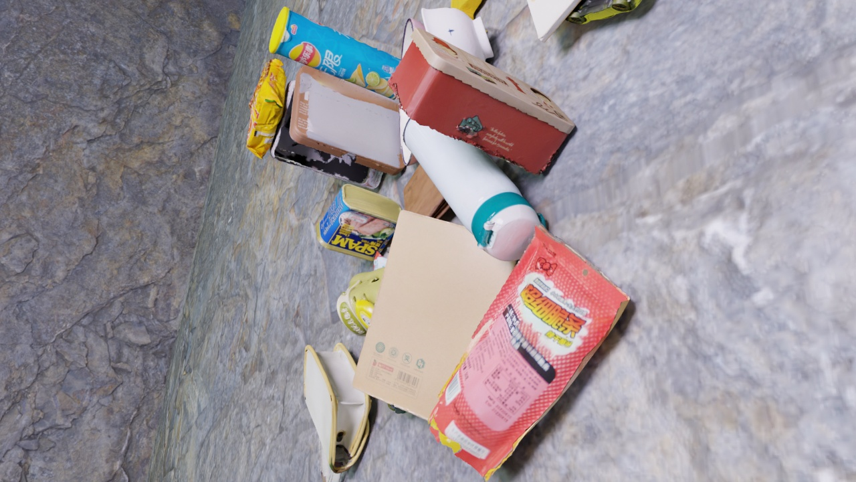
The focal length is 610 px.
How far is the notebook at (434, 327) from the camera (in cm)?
65.4
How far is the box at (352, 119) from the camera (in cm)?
92.4
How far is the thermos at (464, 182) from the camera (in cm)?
64.7
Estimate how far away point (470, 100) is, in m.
0.55
